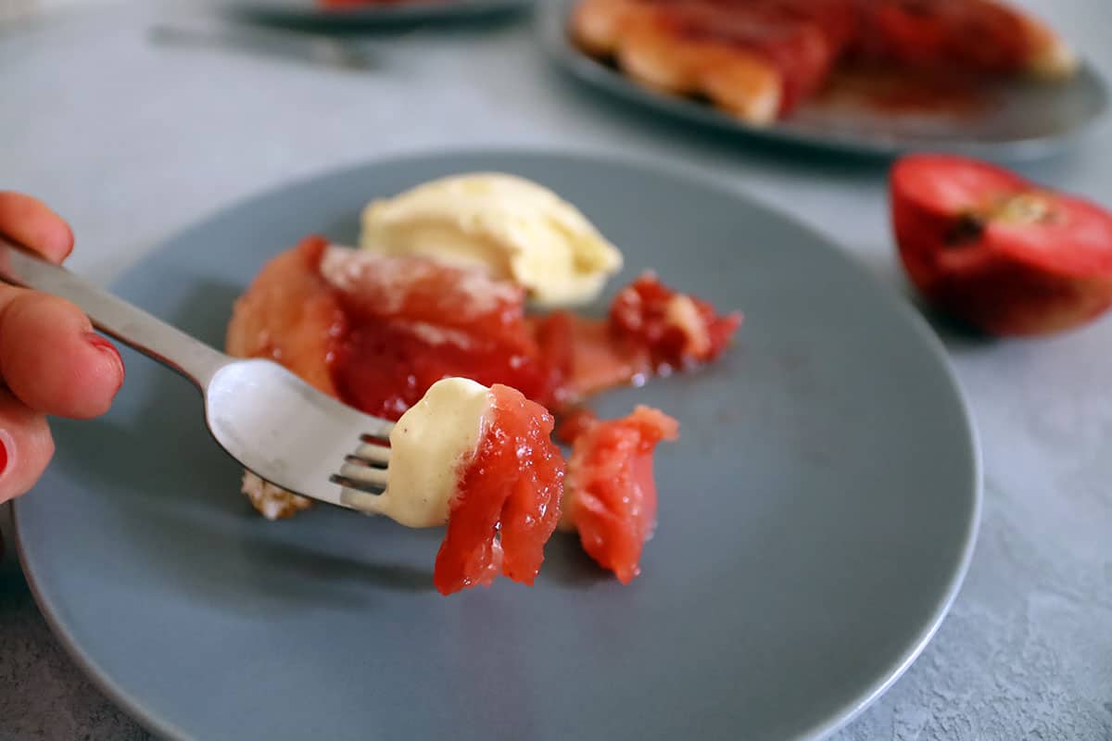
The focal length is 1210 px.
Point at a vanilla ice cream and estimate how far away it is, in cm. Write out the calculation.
Pixel: (499, 234)
Edges: (367, 206), (621, 263)
Apparent size = √((621 − 367)² + (263 − 206)²) = 260 px
Physical size ≈ 6.7 cm
Depth = focal length × physical size / apparent size = 1210 × 6.7 / 260 = 31.2 cm
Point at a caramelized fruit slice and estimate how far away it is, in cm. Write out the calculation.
Pixel: (504, 497)
Edges: (474, 584), (533, 402)
Apparent size = √((533 − 474)² + (584 − 402)²) = 191 px
Physical size ≈ 3.5 cm
Depth = focal length × physical size / apparent size = 1210 × 3.5 / 191 = 22.2 cm
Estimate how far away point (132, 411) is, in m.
0.26
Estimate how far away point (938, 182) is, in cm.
32.9
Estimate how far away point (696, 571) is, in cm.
24.3
